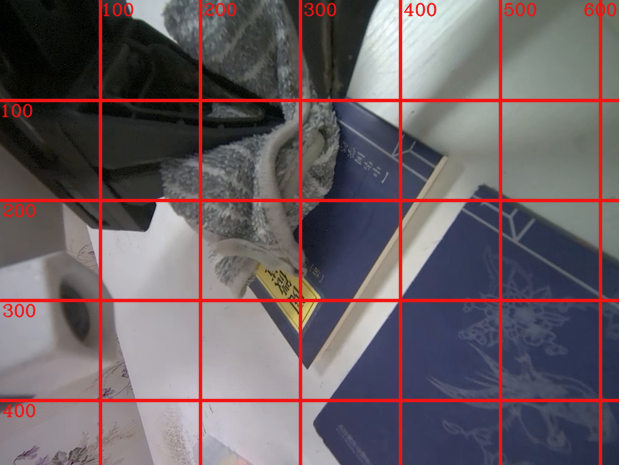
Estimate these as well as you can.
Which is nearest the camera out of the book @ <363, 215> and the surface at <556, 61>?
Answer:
The surface at <556, 61>
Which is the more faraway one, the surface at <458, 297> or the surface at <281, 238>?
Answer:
The surface at <281, 238>
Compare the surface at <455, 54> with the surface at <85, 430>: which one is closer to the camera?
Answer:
The surface at <455, 54>
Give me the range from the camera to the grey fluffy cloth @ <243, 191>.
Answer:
4.6 inches
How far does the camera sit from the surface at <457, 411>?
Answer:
3.7 inches
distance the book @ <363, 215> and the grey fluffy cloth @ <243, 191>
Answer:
2.2 inches
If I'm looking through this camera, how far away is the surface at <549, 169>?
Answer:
3.1 inches
